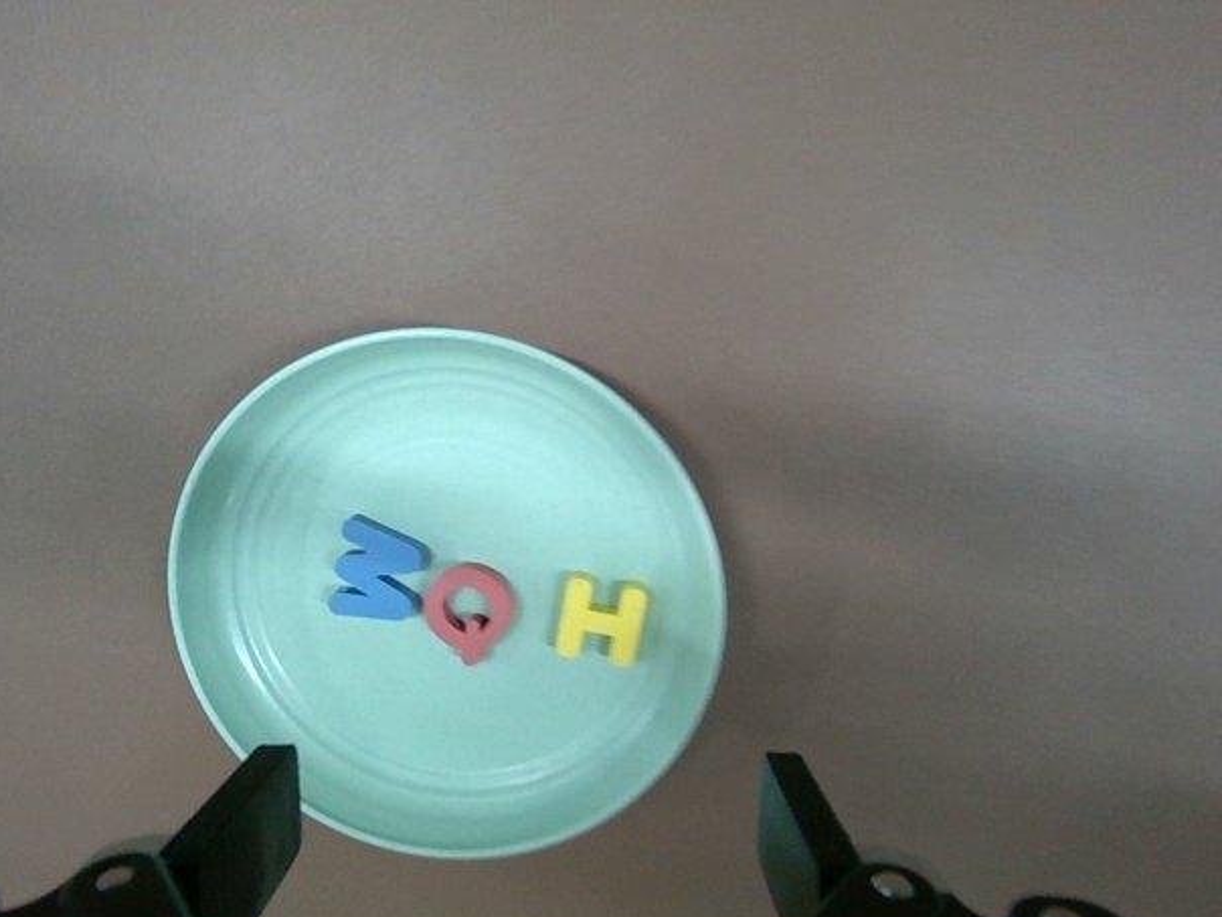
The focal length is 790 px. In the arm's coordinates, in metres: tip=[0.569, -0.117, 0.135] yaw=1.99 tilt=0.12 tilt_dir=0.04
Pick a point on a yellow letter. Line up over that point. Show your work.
Yellow letter: pixel (622, 622)
Going straight down, the gripper lands at: (568, 592)
Gap right in the picture ≈ 0.020 m
Gap up in the picture ≈ -0.011 m
Picture right, in the arm's axes = (cos(yaw), sin(yaw)) = (cos(1.99), sin(1.99)) = (-0.407, 0.913)
Picture up, in the arm's axes = (-sin(yaw), cos(yaw)) = (-0.913, -0.407)
Move = gap right × picture right + gap up × picture up = 0.020 × (-0.407, 0.913) + (-0.011) × (-0.913, -0.407) = (0.002, 0.023) m
Goal = tip + move = (0.569, -0.117) + (0.002, 0.023) = (0.571, -0.094) m
Distance to move = √(0.002² + 0.023²) = 0.023 m
Already lined up (within 0.02 m)? 0.023 ≥ 0.02, so no
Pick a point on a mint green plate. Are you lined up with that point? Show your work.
Mint green plate: pixel (468, 440)
Going straight down, the gripper lands at: (568, 592)
Gap right in the picture ≈ -0.035 m
Gap up in the picture ≈ 0.056 m
Picture right, in the arm's axes = (cos(yaw), sin(yaw)) = (cos(1.99), sin(1.99)) = (-0.407, 0.913)
Picture up, in the arm's axes = (-sin(yaw), cos(yaw)) = (-0.913, -0.407)
Move = gap right × picture right + gap up × picture up = -0.035 × (-0.407, 0.913) + 0.056 × (-0.913, -0.407) = (-0.037, -0.055) m
Goal = tip + move = (0.569, -0.117) + (-0.037, -0.055) = (0.532, -0.172) m
Distance to move = √((-0.037)² + (-0.055)²) = 0.066 m
Lined up (within 0.02 m)? 0.066 ≥ 0.02, so no
